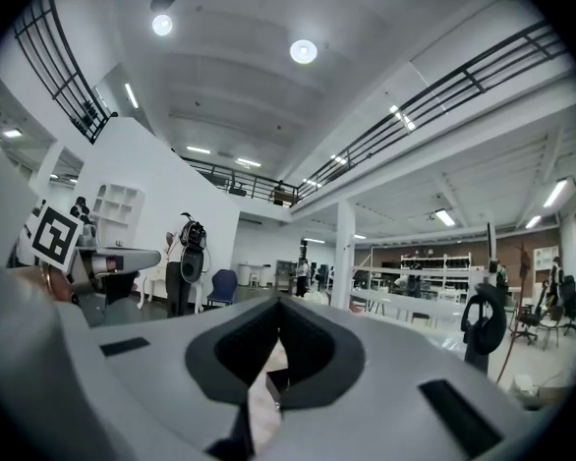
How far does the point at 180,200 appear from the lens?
2.387 meters

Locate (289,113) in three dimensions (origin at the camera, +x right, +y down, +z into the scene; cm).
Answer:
(8.3, -436.7, 467.8)

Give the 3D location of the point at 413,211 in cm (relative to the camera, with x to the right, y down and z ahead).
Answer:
(322.5, -45.5, 318.4)

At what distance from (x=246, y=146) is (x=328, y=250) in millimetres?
7201

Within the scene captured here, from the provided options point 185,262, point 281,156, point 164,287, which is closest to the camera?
point 185,262

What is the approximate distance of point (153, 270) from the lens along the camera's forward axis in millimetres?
1878

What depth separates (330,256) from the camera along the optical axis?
28.262 ft

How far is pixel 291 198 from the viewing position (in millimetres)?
5239

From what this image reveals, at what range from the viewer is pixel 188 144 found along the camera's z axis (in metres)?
6.194

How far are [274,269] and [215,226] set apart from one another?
3722mm

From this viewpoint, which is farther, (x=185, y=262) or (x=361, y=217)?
(x=361, y=217)

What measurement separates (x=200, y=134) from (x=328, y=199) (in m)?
6.803

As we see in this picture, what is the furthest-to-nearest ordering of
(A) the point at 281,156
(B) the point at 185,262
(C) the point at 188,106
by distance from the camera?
1. (A) the point at 281,156
2. (C) the point at 188,106
3. (B) the point at 185,262

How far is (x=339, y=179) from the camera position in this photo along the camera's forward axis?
2.720 m

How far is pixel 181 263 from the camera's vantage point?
1602 mm

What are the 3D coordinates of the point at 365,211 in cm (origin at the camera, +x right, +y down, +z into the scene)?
(212.5, -50.3, 383.4)

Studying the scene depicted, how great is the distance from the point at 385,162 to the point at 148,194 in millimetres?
4063

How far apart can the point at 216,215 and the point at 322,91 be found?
196.84 inches

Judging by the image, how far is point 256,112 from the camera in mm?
4689

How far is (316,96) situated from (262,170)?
5.152 m

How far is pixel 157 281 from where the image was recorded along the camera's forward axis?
2.081 m

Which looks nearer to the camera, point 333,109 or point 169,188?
point 169,188

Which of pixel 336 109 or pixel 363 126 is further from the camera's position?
pixel 363 126
